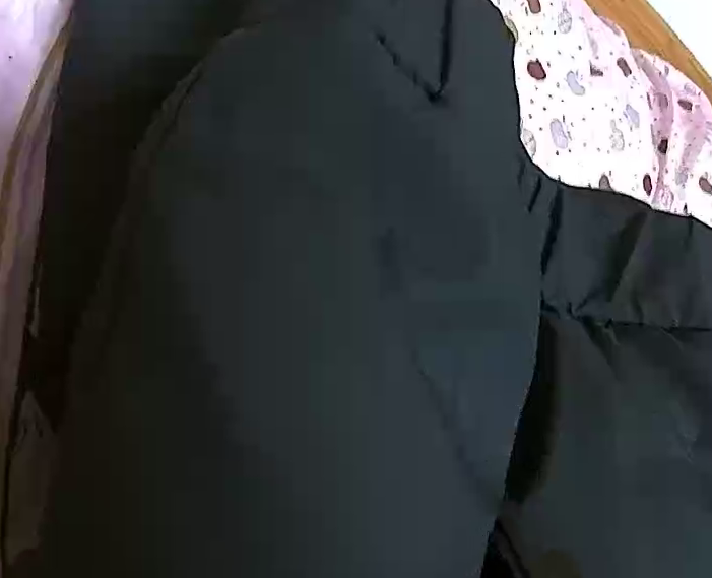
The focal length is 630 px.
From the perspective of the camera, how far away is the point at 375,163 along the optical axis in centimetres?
9.3

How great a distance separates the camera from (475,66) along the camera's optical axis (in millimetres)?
117

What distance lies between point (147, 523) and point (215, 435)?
1.3cm

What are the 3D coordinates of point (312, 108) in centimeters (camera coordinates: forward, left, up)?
(9.0, 0.6, 2.7)

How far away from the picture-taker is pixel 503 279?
10.7 centimetres

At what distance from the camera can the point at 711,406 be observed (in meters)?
0.150

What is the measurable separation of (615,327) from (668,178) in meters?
0.359

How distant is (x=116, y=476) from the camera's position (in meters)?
0.065

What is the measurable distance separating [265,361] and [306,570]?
25 millimetres

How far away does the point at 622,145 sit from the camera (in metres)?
0.409

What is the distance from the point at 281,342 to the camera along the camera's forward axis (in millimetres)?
75

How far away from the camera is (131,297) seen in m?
0.075

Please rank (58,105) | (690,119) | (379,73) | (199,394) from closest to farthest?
(199,394) < (379,73) < (58,105) < (690,119)

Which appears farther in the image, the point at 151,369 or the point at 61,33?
the point at 61,33

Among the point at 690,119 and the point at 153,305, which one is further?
the point at 690,119

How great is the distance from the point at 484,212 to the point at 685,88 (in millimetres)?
599

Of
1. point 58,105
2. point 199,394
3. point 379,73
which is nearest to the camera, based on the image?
point 199,394

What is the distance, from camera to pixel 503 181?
0.114m

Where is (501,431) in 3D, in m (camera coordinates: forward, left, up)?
(0.100, -0.024, -0.023)

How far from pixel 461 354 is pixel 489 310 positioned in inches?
0.43

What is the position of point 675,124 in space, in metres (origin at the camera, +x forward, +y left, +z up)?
(0.491, -0.285, 0.147)

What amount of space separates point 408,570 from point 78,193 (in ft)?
0.304

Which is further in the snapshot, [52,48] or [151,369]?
[52,48]
